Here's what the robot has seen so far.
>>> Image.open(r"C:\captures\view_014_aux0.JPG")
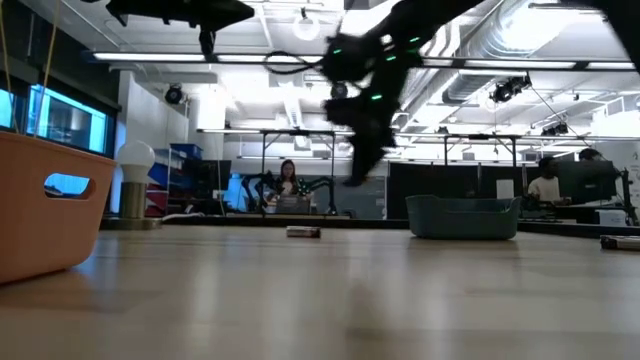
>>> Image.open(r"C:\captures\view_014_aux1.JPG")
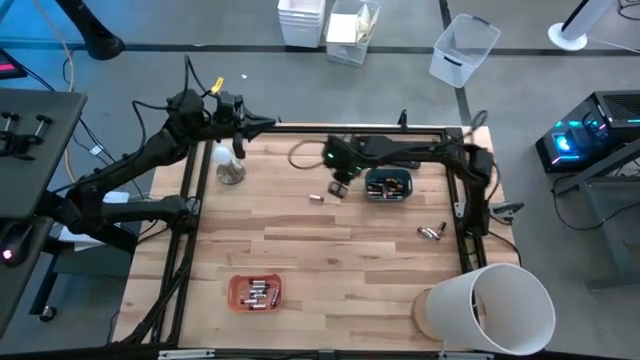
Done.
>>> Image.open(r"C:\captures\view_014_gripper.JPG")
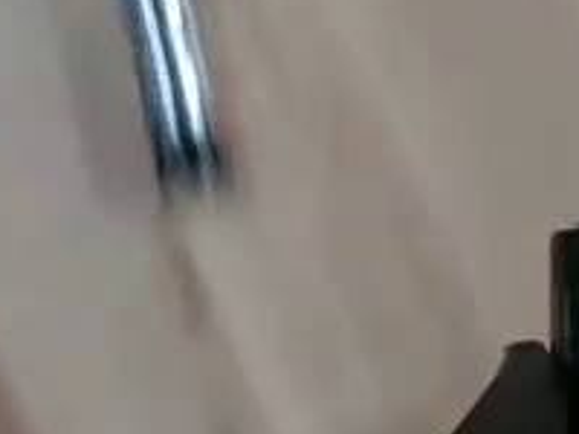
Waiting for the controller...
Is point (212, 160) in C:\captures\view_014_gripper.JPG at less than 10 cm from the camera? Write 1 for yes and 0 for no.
0
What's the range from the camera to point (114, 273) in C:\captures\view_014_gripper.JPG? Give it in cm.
20.1 cm
